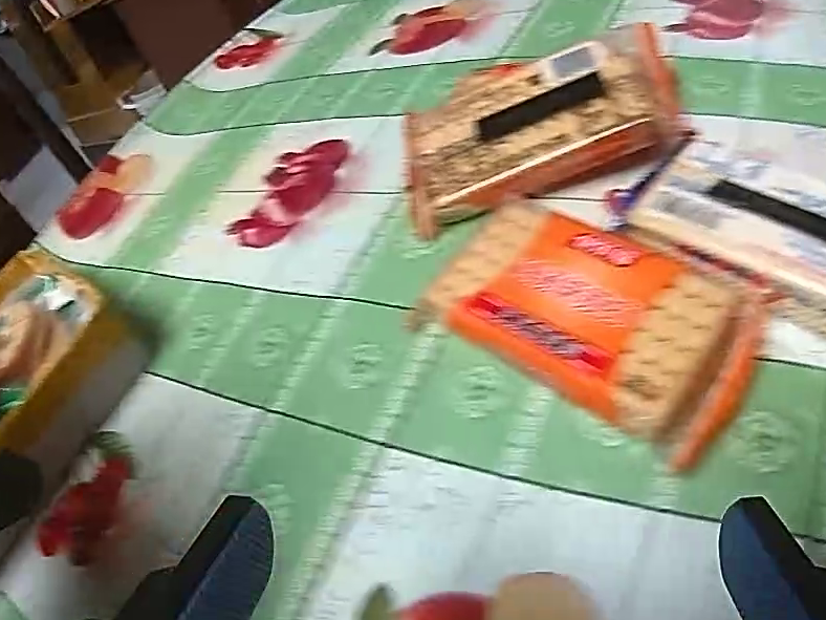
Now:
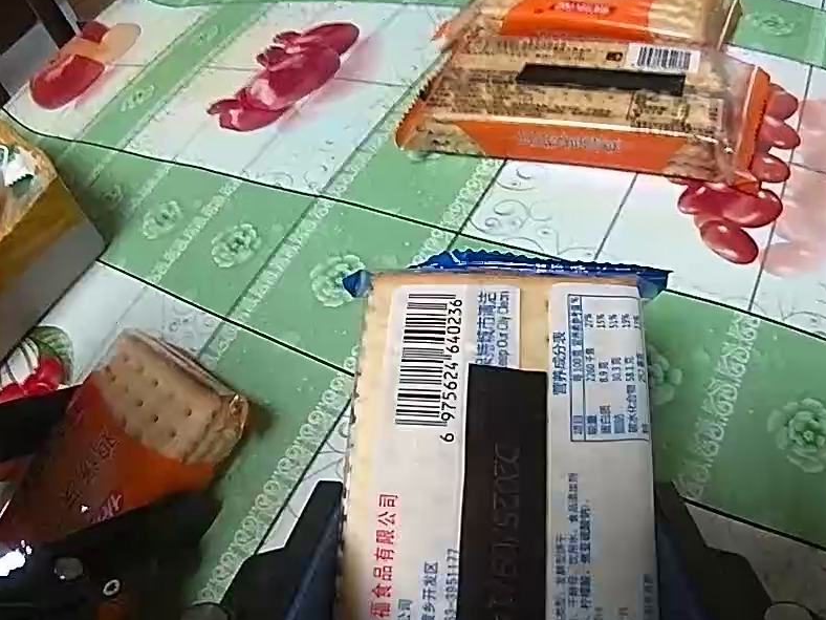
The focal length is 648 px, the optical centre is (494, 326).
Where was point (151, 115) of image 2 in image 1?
[176, 240]
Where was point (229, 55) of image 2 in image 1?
[238, 178]
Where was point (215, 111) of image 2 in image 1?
[233, 232]
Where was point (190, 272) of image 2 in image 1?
[230, 373]
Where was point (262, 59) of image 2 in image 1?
[269, 180]
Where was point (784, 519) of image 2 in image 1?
hidden
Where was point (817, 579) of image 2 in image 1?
hidden
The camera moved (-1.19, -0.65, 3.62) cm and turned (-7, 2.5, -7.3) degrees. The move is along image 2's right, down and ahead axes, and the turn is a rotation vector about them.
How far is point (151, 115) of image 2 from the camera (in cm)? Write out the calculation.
Same point in image 1: (176, 240)
Lens distortion: too large to triangulate
Depth by eye: about 29.0 cm
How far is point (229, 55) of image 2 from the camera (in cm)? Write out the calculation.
Same point in image 1: (238, 178)
Lens distortion: too large to triangulate
Depth by eye: about 30.8 cm
